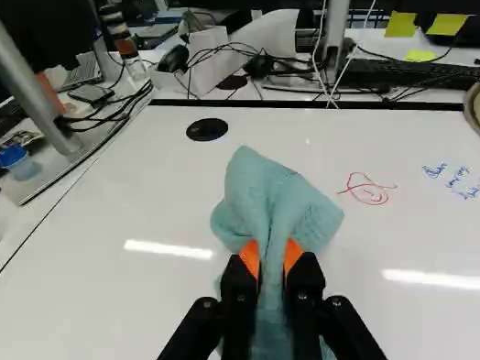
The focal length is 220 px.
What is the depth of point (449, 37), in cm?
68.9
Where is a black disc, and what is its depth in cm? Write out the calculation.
Location: (204, 130)
Opposite edges: (187, 129), (227, 129)
Size in the image = 227 - 187 = 40 px
True size ~ 8.5 cm
Distance from the camera = focal length * true size / size in the image = 220 * 8.5 / 40 = 46.8 cm
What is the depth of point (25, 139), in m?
0.493
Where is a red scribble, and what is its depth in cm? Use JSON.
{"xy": [377, 196], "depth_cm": 32.9}
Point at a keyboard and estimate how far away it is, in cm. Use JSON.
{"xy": [365, 73], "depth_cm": 52.0}
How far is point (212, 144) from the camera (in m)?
0.427
